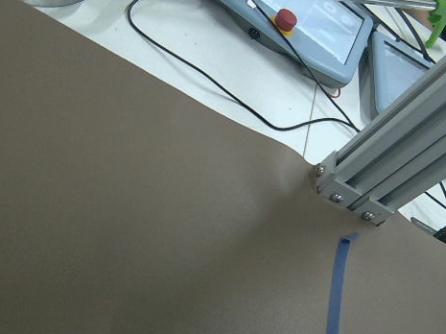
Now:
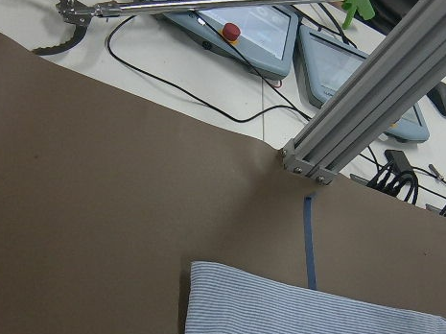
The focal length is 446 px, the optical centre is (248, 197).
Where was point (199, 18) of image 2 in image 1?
[250, 0]
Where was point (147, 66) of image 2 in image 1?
[172, 44]
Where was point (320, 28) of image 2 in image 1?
[399, 40]
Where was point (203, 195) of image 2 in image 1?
[184, 210]
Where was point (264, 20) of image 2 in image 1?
[330, 18]
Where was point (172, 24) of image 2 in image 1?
[216, 3]
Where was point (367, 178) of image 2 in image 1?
[435, 228]
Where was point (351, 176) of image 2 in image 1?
[412, 220]
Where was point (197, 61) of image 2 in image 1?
[237, 50]
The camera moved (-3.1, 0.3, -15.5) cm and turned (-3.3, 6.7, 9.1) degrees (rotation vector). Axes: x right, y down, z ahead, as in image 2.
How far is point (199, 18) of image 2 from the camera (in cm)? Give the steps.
In image 1: (250, 0)
Lens distortion: small
With the camera's turn undone = (250, 0) rotated by (3.3, -6.7, -9.1) degrees = (163, -27)
Parallax in y = -27 - 18 = -45 px
Pixels from centre = -27 - 197 = -224 px
Depth = (focal length * move down - pixels from centre * move ahead) / parallax = (446 * 0.3 - (-224) * (-15.5)) / (-45) = (133.8 - 3472) / (-45) = -3338.2 / (-45) = 74.2 cm
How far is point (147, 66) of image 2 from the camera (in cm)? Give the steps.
In image 1: (172, 44)
Lens distortion: small
With the camera's turn undone = (172, 44) rotated by (3.3, -6.7, -9.1) degrees = (88, 29)
Parallax in x = 88 - 147 = -59 px
Pixels from centre = 88 - 248 = -160 px
Depth = (focal length * move right - pixels from centre * move ahead) / parallax = (446 * (-3.1) - (-160) * (-15.5)) / (-59) = (-1382.6 - 2480) / (-59) = -3862.6 / (-59) = 65.5 cm
